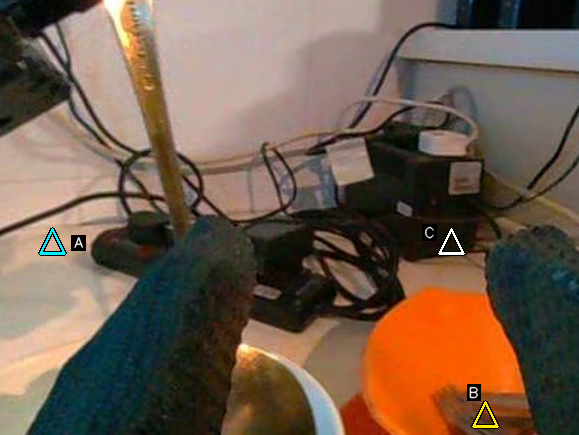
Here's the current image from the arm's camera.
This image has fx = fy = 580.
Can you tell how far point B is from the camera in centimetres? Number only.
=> 30.7
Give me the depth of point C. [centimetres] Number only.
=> 57.8
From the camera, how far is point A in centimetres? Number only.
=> 60.7
